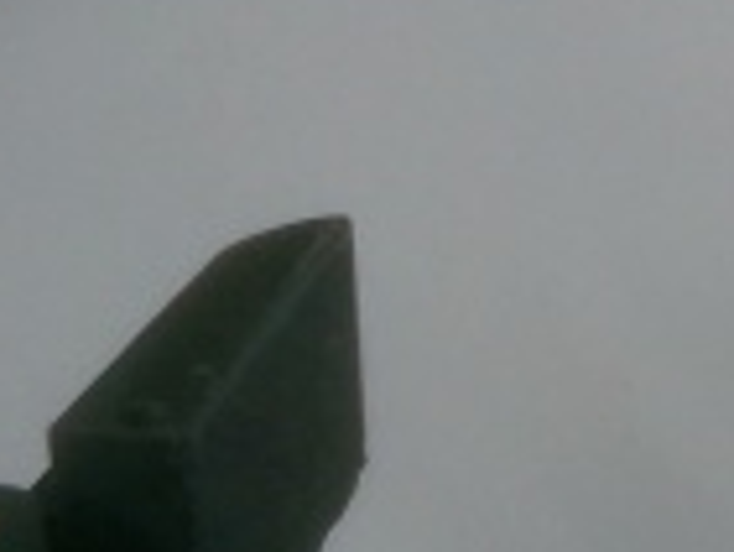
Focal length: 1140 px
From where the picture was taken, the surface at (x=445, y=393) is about 24.7cm away.
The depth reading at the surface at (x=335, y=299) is 10.2cm.
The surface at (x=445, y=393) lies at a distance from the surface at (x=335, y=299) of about 14.8cm.
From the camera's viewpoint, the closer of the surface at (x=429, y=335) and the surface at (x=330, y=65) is the surface at (x=429, y=335).
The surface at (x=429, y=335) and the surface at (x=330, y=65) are 9.4cm apart.
